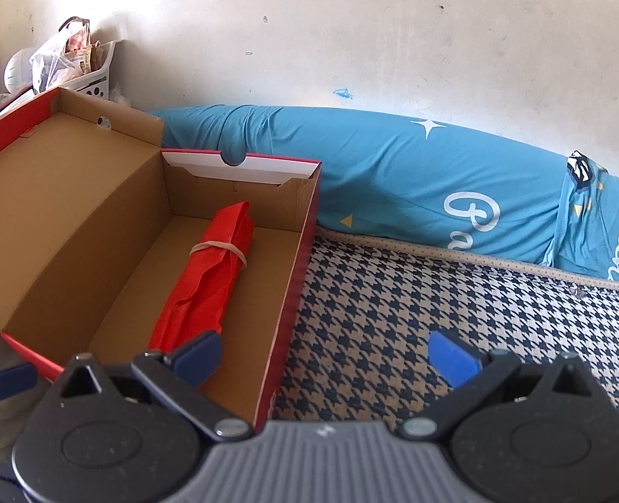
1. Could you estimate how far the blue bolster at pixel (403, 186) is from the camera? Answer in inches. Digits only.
16.5
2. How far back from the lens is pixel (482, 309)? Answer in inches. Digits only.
14.2
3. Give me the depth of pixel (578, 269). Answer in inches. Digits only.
14.9
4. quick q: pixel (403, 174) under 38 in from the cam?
Yep.
